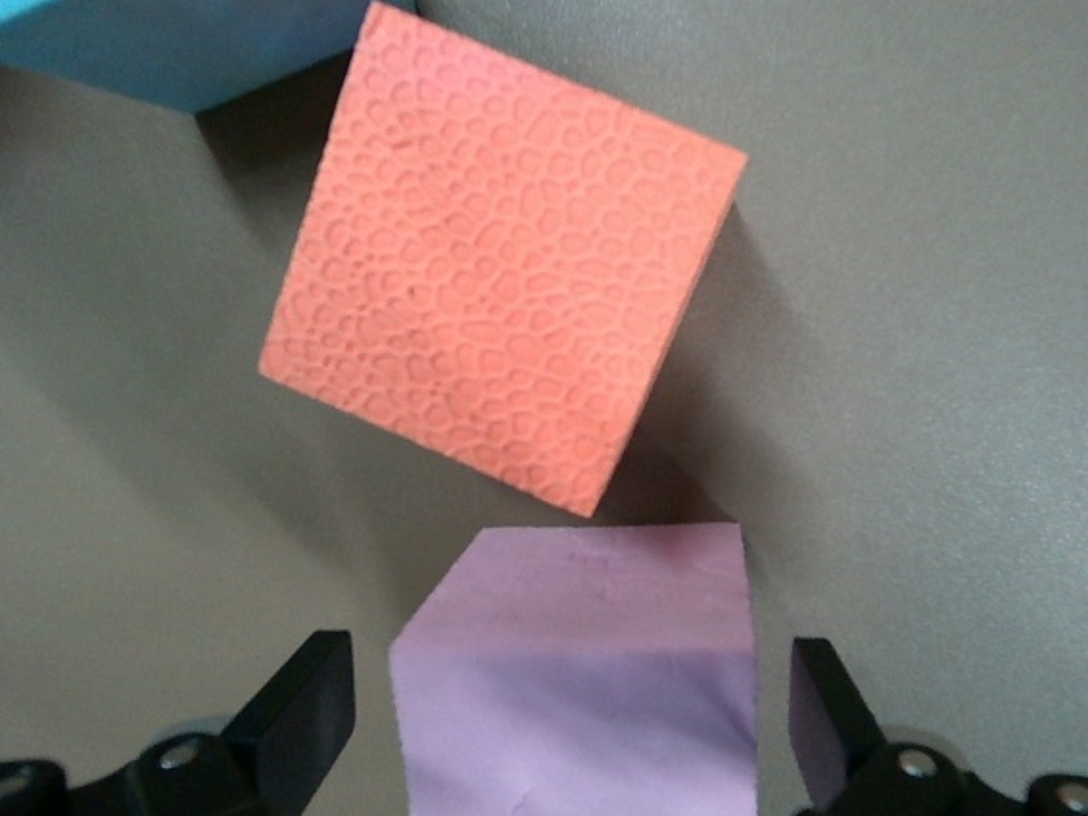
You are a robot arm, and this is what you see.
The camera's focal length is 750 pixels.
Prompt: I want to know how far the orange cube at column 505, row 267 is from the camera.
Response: The orange cube at column 505, row 267 sits 11.3 centimeters from the camera.

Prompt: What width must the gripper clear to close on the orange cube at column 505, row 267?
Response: The true width of the orange cube at column 505, row 267 is 6.0 centimeters.

